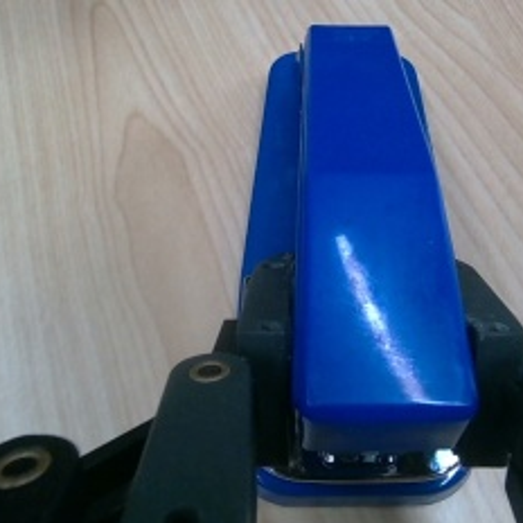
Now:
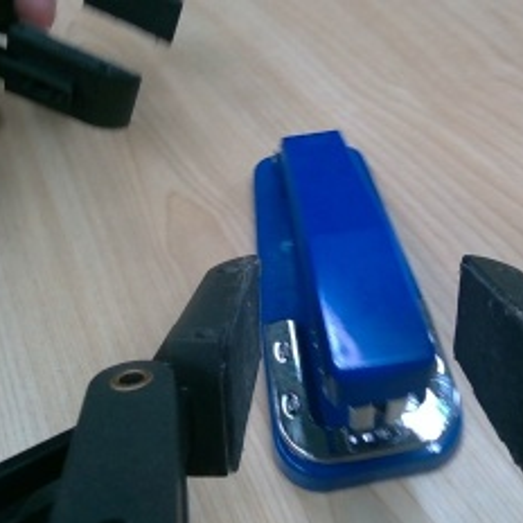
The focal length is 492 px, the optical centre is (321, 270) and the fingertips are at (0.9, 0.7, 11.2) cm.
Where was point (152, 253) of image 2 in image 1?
[92, 195]
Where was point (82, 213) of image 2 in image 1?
[11, 120]
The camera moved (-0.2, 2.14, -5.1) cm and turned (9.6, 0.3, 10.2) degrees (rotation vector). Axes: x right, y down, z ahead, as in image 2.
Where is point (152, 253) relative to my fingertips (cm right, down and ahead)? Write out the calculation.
Same point in image 1: (92, 195)
Lens distortion: small
Corrected for the turn = (92, 195) rotated by (-9.6, -0.3, -10.2) degrees = (88, 319)
Parallax in y = 319 - 253 = 66 px
Pixels from centre = 319 - 270 = 49 px
Depth = (focal length * move down - pixels from centre * move ahead) / parallax = (492 * 2.14 - 49 * (-5.1)) / 66 = (1052.88 - (-249.9)) / 66 = 1302.78 / 66 = 19.7 cm
Right of the camera = (x - centre x) * depth / focal length = (152 - 321) * 19.7 / 492 = -6.8 cm
Down from the camera = (y - centre y) * depth / focal length = (253 - 270) * 19.7 / 492 = -0.7 cm
Offset = (right, down, depth) - fingertips = (-6.8, -0.7, 19.7) - (0.9, 0.7, 11.2) = (-7.7, -1.4, 8.5) cm
If I closed now, would that point be between the fingertips? no
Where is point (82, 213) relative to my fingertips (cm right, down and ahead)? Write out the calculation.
Same point in image 1: (11, 120)
Lens distortion: small
Corrected for the turn = (11, 120) rotated by (-9.6, -0.3, -10.2) degrees = (2, 261)
Parallax in x = 2 - 82 = -80 px
Pixels from centre = 2 - 321 = -319 px
Depth = (focal length * move right - pixels from centre * move ahead) / parallax = (492 * (-0.2) - (-319) * (-5.1)) / (-80) = (-98.4 - 1626.9) / (-80) = -1725.3 / (-80) = 21.6 cm
Right of the camera = (x - centre x) * depth / focal length = (82 - 321) * 21.6 / 492 = -10.5 cm
Down from the camera = (y - centre y) * depth / focal length = (213 - 270) * 21.6 / 492 = -2.5 cm
Offset = (right, down, depth) - fingertips = (-10.5, -2.5, 21.6) - (0.9, 0.7, 11.2) = (-11.4, -3.2, 10.4) cm
If I closed now, would that point be between the fingertips? no
